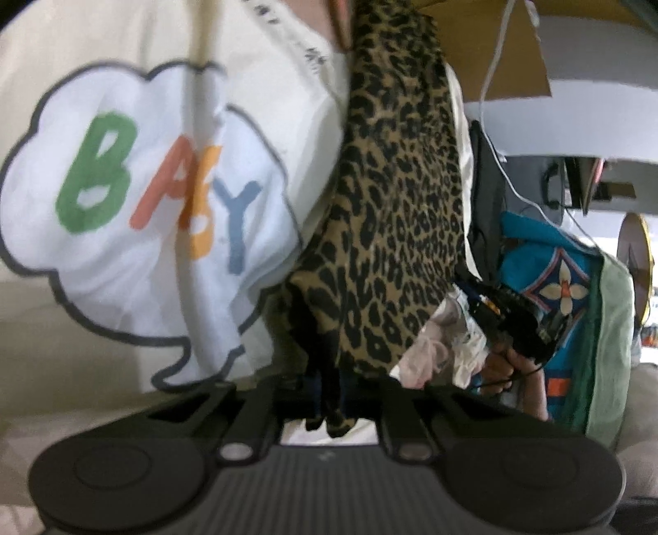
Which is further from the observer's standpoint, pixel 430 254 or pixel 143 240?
pixel 430 254

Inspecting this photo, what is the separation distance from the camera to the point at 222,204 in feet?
0.437

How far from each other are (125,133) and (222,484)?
0.128m

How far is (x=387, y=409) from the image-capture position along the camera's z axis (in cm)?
8.0

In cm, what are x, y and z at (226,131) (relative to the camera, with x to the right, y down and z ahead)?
(-5.0, -7.8, 13.1)

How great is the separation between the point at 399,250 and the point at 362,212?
84mm

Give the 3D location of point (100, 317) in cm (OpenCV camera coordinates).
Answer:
(-8.3, 1.0, 8.9)

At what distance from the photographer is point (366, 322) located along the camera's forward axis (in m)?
0.205

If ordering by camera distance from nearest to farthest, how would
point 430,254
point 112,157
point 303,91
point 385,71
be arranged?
1. point 112,157
2. point 303,91
3. point 385,71
4. point 430,254

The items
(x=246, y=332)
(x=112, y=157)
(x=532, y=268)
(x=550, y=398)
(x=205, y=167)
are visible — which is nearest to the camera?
(x=112, y=157)

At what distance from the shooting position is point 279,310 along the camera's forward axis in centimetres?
15.3

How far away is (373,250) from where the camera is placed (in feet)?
0.685

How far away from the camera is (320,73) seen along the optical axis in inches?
7.12

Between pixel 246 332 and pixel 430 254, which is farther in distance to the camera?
pixel 430 254

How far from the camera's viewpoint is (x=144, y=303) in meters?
0.104

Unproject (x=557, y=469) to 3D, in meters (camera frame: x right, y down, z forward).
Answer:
(0.049, 0.038, 0.042)

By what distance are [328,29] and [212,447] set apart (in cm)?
28.4

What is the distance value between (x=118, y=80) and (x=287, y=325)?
14.4cm

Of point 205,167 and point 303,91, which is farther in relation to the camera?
point 303,91

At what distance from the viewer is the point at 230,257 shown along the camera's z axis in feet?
0.437

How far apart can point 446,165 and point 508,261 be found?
1.318 feet

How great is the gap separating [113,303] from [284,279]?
0.087 m

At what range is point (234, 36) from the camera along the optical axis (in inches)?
4.77
